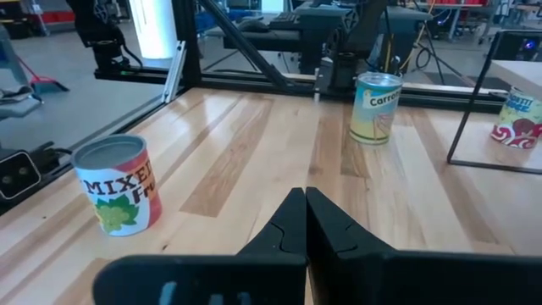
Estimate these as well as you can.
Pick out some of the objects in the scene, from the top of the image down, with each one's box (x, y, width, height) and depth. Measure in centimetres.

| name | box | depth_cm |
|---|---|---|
| red dustpan | [18, 57, 51, 38] | 282.3 |
| mixed fruit can | [350, 72, 53, 73] | 40.2 |
| mixed fruit can | [490, 87, 52, 62] | 43.0 |
| carrot can | [71, 135, 91, 101] | 24.0 |
| black camera | [0, 148, 41, 53] | 31.0 |

